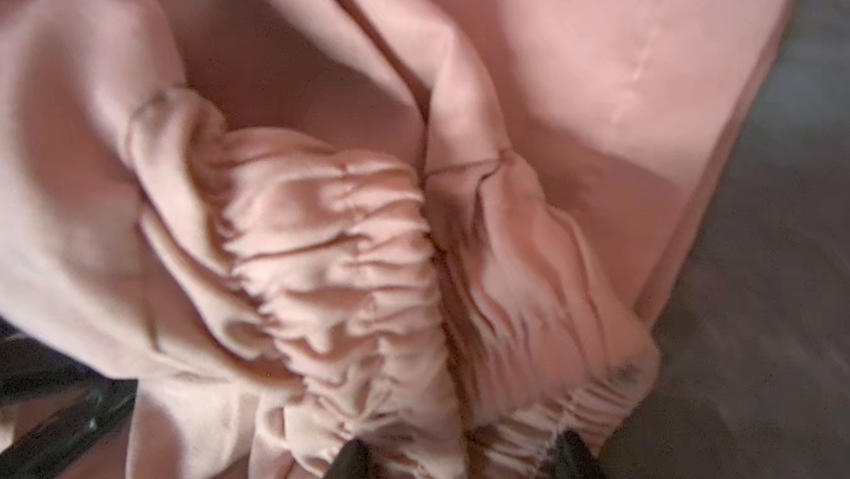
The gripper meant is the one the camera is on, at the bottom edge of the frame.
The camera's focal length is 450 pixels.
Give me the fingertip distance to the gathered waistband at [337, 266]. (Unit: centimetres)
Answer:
4.8 centimetres.
